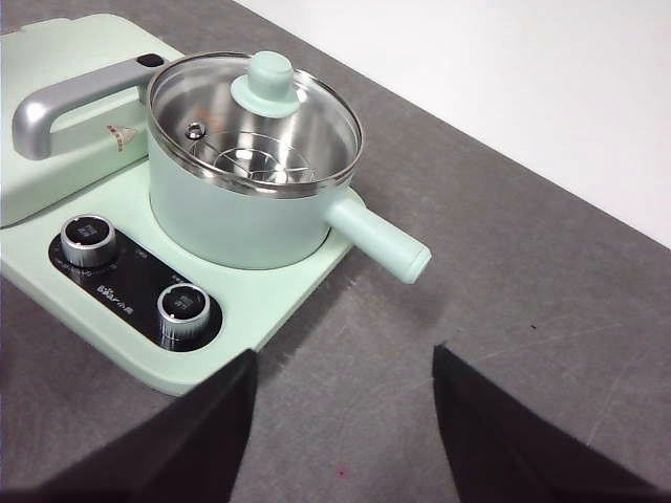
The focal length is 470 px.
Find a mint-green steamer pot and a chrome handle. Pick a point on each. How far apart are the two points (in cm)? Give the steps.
Mint-green steamer pot: pixel (238, 219), depth ≈ 32.4 cm
Chrome handle: pixel (62, 105), depth ≈ 32.7 cm
Gap in the image plane ≈ 14.5 cm
Depth gap = 32.7 - 32.4 = 0.3 cm
Distance = √(gap in the image plane² + depth gap²) = √(14.5² + 0.3²) = 14.5 cm
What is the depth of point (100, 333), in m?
0.302
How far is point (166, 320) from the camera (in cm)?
30.1
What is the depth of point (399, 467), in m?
0.356
